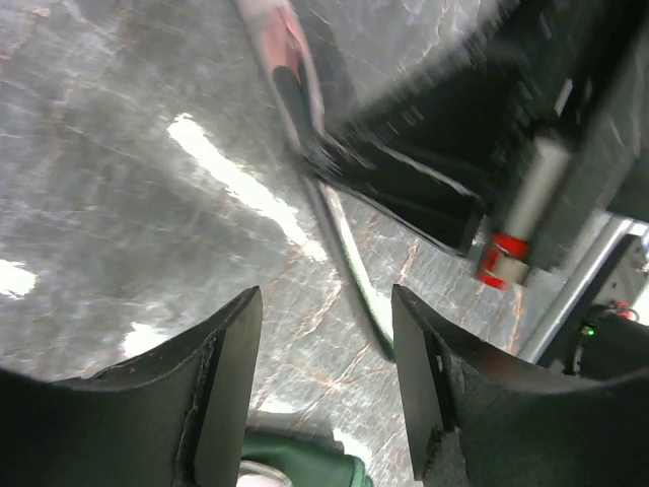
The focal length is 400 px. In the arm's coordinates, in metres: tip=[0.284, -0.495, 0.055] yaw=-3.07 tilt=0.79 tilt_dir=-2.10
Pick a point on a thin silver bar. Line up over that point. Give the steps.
Thin silver bar: pixel (619, 227)
Going straight down, the gripper lands at: (281, 265)
Error right in the picture ≈ 0.314 m
Error up in the picture ≈ -0.016 m (measured in the arm's xy plane; from this camera angle, the point appears above the landing spot)
Picture right, in the arm's axes = (cos(yaw), sin(yaw)) = (cos(-3.07), sin(-3.07)) = (-0.997, -0.072)
Picture up, in the arm's axes = (-sin(yaw), cos(yaw)) = (0.072, -0.997)
Move = error right × picture right + error up × picture up = 0.314 × (-0.997, -0.072) + (-0.016) × (0.072, -0.997) = (-0.314, -0.007) m
Goal = tip + move = (0.284, -0.495) + (-0.314, -0.007) = (-0.030, -0.502) m
Length of the move = √((-0.314)² + (-0.007)²) = 0.314 m
Already lined up (within 0.02 m)? 0.314 ≥ 0.02, so no
